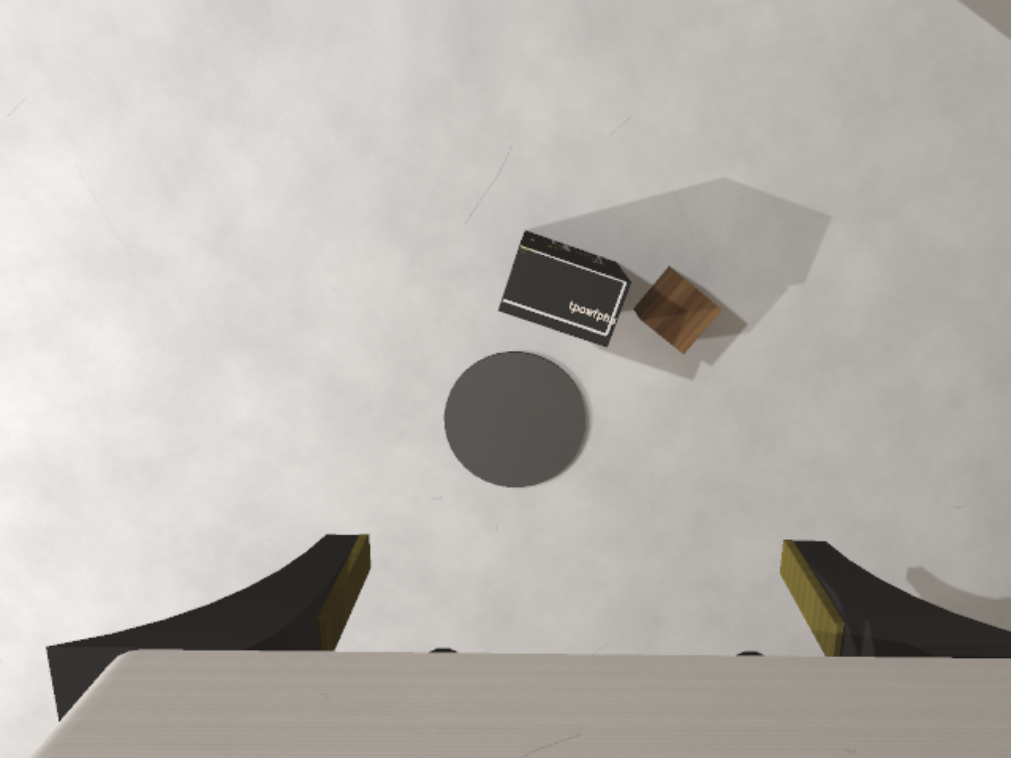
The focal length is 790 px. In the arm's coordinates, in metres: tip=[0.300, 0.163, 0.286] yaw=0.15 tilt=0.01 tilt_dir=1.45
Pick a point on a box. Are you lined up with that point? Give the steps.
Box: pixel (565, 288)
Going straight down, the gripper lands at: (558, 307)
Error right in the image ≈ 0.003 m
Error up in the image ≈ 0.010 m
Image right, in the arm's axes = (cos(yaw), sin(yaw)) = (cos(0.15), sin(0.15)) = (0.989, 0.149)
Image up, in the arm's axes = (-sin(yaw), cos(yaw)) = (-0.149, 0.989)
Move = error right × image right + error up × image up = 0.003 × (0.989, 0.149) + 0.010 × (-0.149, 0.989) = (0.001, 0.010) m
New position = tip + move = (0.300, 0.163) + (0.001, 0.010) = (0.301, 0.173) m
Length of the move = √(0.001² + 0.010²) = 0.010 m
Lined up (within 0.02 m)? 0.010 < 0.02, so yes
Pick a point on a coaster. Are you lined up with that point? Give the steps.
Coaster: pixel (514, 420)
Going straight down, the gripper lands at: (558, 307)
Error right in the image ≈ -0.026 m
Error up in the image ≈ -0.091 m
Image right, in the arm's axes = (cos(yaw), sin(yaw)) = (cos(0.15), sin(0.15)) = (0.989, 0.149)
Image up, in the arm's axes = (-sin(yaw), cos(yaw)) = (-0.149, 0.989)
Move = error right × image right + error up × image up = -0.026 × (0.989, 0.149) + (-0.091) × (-0.149, 0.989) = (-0.012, -0.094) m
New position = tip + move = (0.300, 0.163) + (-0.012, -0.094) = (0.288, 0.069) m
Length of the move = √((-0.012)² + (-0.094)²) = 0.095 m
Lined up (within 0.02 m)? 0.095 ≥ 0.02, so no
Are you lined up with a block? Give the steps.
Block: pixel (676, 310)
Going straight down, the gripper lands at: (558, 307)
Error right in the image ≈ 0.071 m
Error up in the image ≈ -0.012 m
Image right, in the arm's axes = (cos(yaw), sin(yaw)) = (cos(0.15), sin(0.15)) = (0.989, 0.149)
Image up, in the arm's axes = (-sin(yaw), cos(yaw)) = (-0.149, 0.989)
Move = error right × image right + error up × image up = 0.071 × (0.989, 0.149) + (-0.012) × (-0.149, 0.989) = (0.072, -0.001) m
New position = tip + move = (0.300, 0.163) + (0.072, -0.001) = (0.372, 0.162) m
Length of the move = √(0.072² + (-0.001)²) = 0.072 m
Lined up (within 0.02 m)? 0.072 ≥ 0.02, so no
